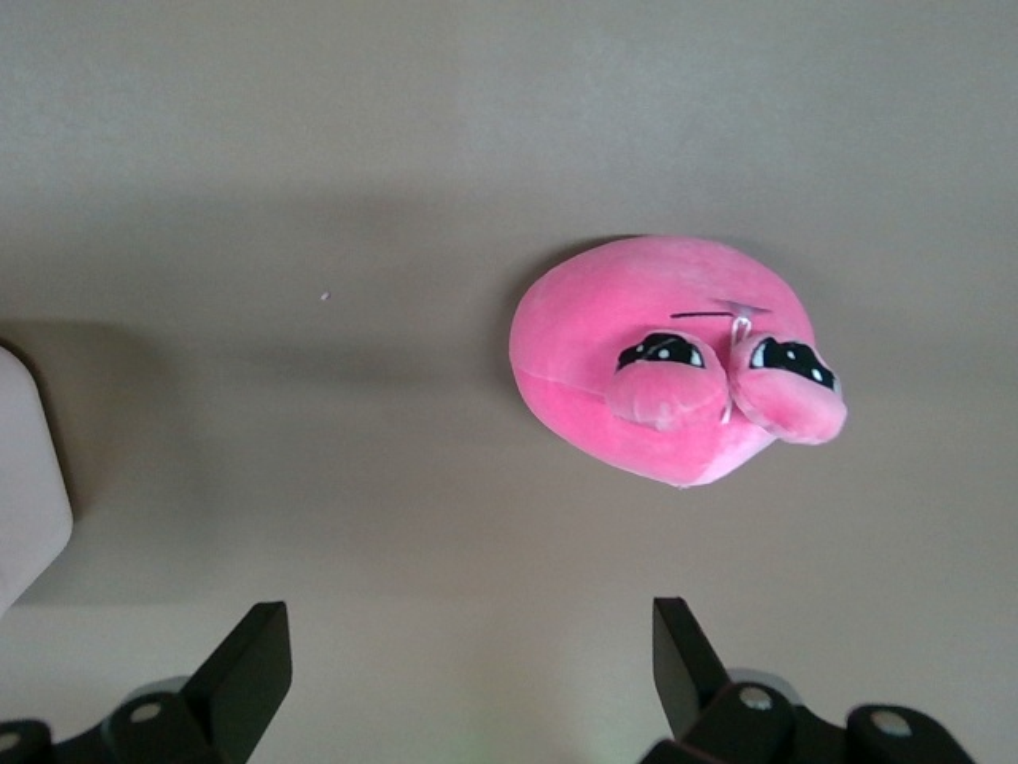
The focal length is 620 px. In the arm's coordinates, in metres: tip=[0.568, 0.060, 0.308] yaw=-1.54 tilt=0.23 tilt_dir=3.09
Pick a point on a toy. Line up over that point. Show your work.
Toy: pixel (667, 373)
Spot straight below the gripper: (501, 324)
Gap right in the image: about 0.080 m
Gap up in the image: about 0.023 m (as if seen from straight overhead; perspective puts the point's pixel below the landing spot)
Image right, in the arm's axes = (cos(yaw), sin(yaw)) = (cos(-1.54), sin(-1.54)) = (0.031, -1.000)
Image up, in the arm's axes = (-sin(yaw), cos(yaw)) = (1.000, 0.031)
Move = gap right * image right + gap up * image up = 0.080 * (0.031, -1.000) + 0.023 * (1.000, 0.031) = (0.025, -0.079) m
New position = tip + move = (0.568, 0.060) + (0.025, -0.079) = (0.593, -0.019) m
Distance to move = sqrt(0.025^2 + (-0.079)^2) = 0.083 m
Already lined up (within 0.02 m)? 0.083 >= 0.02, so no
